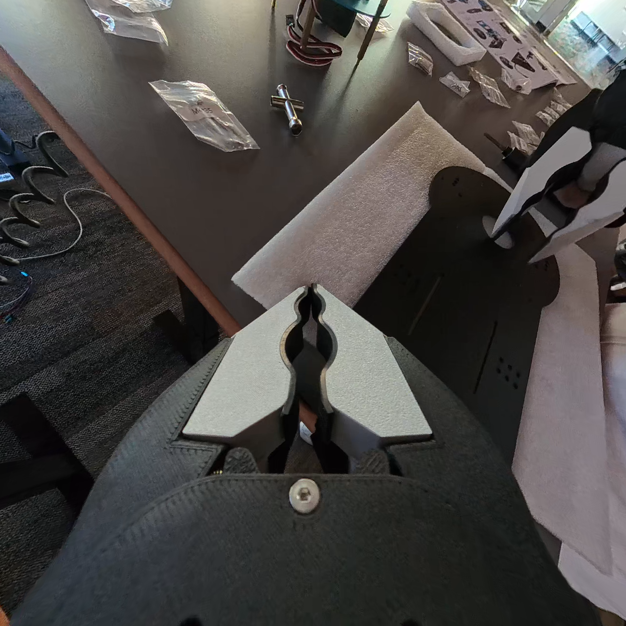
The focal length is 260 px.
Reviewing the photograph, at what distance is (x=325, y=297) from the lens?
0.394 feet

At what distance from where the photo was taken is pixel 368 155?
0.223m

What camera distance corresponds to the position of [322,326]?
103 mm

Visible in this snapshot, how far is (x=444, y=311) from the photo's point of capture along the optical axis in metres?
0.184

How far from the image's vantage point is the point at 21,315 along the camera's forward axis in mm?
934

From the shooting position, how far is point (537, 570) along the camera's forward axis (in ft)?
0.144

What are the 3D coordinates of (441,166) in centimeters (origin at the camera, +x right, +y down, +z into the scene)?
(12.9, -14.8, 26.4)

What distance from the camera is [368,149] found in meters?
0.227

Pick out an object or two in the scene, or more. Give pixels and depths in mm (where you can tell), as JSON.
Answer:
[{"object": "metal cross wrench", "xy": [288, 108], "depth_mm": 201}, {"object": "white foam tray", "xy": [443, 33]}, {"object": "black plate", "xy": [457, 322], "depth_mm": 185}, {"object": "clear plastic bag", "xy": [206, 115]}, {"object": "red-and-white cable coil", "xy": [313, 51]}, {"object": "white foam sheet", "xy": [355, 210], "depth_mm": 193}]

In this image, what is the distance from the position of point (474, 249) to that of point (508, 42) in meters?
0.659

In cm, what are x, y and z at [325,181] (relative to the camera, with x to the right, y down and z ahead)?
(1.0, -9.9, 19.8)

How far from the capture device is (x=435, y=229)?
0.710ft

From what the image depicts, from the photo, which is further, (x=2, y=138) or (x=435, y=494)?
(x=2, y=138)

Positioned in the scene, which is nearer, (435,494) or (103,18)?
(435,494)

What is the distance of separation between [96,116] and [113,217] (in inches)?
52.65

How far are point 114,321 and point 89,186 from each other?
2.226ft

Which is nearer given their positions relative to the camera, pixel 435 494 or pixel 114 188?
pixel 435 494

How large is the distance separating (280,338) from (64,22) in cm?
24.5
